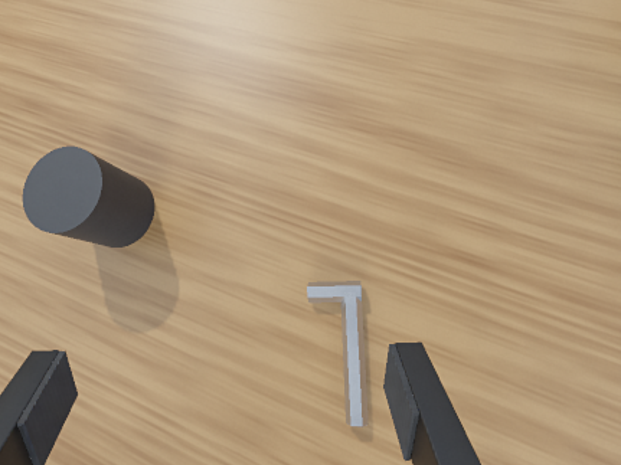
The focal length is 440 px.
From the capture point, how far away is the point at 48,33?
23.0 cm

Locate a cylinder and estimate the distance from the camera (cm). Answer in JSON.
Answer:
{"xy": [87, 199], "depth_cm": 16.1}

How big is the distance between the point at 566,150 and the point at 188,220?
162mm

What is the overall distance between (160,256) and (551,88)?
0.183m

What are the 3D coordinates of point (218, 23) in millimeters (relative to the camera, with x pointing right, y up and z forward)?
(-48, 108, 214)

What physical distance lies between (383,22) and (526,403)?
169mm

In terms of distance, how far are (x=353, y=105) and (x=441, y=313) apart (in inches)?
3.78

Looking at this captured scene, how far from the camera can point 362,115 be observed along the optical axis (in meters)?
0.194

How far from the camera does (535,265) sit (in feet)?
0.569

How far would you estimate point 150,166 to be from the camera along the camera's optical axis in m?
0.205

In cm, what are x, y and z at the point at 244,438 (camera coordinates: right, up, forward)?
(-2.7, -8.1, 17.8)

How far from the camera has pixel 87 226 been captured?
16.4 cm

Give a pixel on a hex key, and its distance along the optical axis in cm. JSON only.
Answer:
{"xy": [350, 343], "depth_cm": 17.1}

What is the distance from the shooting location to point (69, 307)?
19.9cm

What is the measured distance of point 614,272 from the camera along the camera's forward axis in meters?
0.169

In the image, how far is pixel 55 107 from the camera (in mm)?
220
